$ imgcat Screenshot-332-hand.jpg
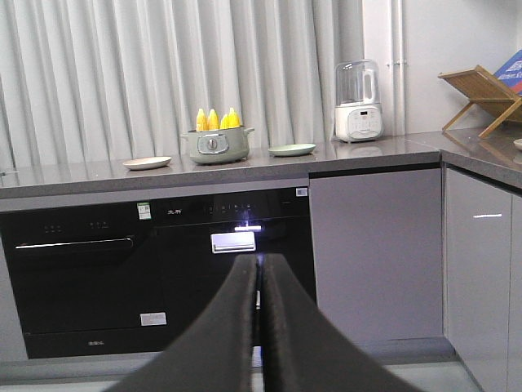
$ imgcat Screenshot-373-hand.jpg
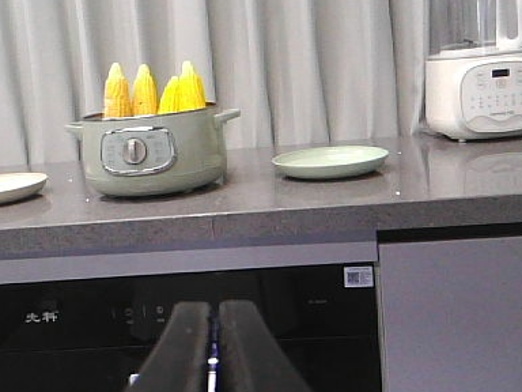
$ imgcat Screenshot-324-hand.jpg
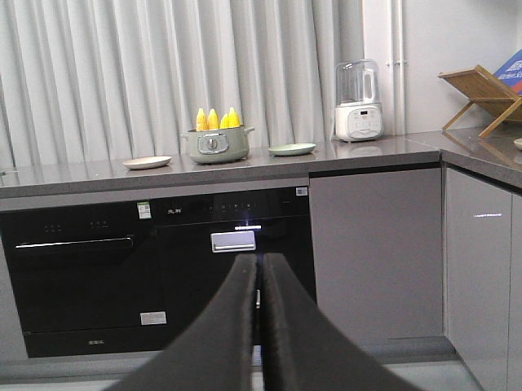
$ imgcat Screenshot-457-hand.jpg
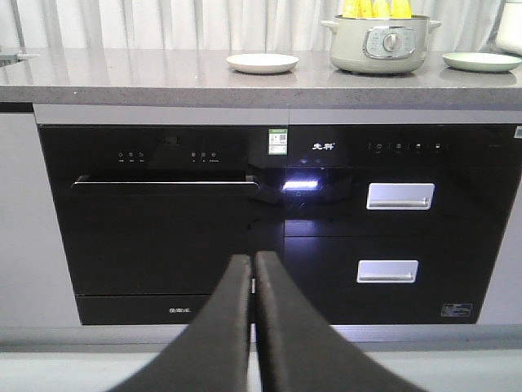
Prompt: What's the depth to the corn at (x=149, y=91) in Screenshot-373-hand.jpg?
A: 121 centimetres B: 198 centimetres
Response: A

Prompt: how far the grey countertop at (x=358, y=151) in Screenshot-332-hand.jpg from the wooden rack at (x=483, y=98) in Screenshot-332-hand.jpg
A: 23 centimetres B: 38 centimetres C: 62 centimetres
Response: C

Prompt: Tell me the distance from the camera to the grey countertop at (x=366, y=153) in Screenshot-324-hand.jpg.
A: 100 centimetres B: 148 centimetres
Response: B

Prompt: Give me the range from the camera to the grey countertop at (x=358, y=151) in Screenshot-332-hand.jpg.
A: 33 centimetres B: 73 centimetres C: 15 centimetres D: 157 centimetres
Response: D

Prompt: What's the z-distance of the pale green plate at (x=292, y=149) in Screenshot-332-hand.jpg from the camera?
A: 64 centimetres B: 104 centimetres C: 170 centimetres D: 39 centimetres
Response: C

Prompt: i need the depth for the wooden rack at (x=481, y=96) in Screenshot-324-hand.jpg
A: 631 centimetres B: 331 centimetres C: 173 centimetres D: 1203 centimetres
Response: C

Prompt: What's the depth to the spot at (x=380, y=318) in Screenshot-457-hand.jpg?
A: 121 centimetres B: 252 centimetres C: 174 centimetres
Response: A

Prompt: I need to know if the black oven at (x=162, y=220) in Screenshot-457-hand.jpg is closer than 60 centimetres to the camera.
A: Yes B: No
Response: B

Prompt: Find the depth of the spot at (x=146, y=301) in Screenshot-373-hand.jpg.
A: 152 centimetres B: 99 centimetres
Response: B

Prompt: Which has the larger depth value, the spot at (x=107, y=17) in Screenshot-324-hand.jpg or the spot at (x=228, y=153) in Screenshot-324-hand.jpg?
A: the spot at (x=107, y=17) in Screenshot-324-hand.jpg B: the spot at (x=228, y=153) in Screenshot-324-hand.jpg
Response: A

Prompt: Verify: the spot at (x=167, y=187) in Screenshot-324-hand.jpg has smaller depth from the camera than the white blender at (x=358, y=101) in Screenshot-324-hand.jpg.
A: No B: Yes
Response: B

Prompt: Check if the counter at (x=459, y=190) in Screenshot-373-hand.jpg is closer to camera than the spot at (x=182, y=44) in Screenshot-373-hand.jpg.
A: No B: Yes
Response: B

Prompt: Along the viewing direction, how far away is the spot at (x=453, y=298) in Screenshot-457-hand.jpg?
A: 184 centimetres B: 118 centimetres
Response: B

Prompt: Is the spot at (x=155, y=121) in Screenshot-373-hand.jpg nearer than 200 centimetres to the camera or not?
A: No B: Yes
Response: B

